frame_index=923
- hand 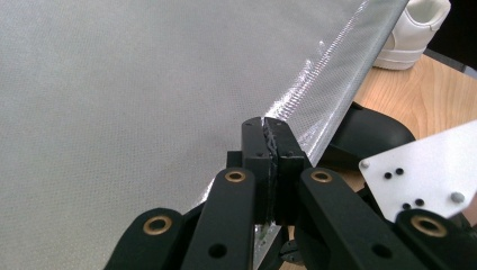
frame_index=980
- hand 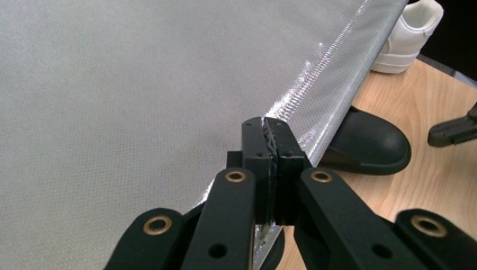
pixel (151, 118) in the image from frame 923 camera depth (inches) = 5
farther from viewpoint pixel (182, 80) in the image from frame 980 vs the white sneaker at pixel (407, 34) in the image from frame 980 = white sneaker at pixel (407, 34) in the image from frame 980
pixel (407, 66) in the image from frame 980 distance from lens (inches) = 16
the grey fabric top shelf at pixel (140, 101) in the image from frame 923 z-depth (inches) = 5
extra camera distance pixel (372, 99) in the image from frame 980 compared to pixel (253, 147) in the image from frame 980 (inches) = 12
